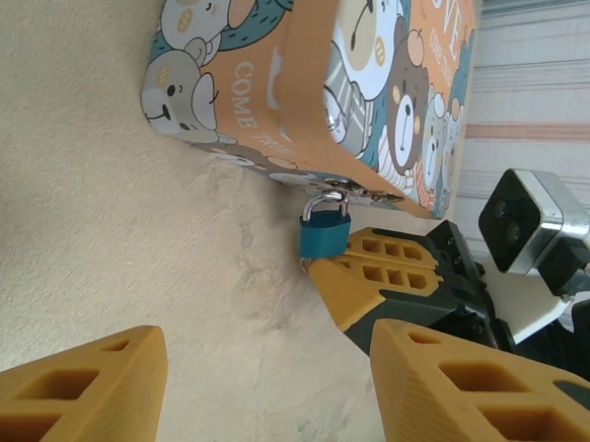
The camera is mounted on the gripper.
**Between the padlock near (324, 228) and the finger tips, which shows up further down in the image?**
the finger tips

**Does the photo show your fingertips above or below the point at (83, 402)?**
above

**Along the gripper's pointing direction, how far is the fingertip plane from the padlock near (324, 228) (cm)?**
about 9.8 cm

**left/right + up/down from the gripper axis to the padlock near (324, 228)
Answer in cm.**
right by 2.9 cm / down by 2.7 cm

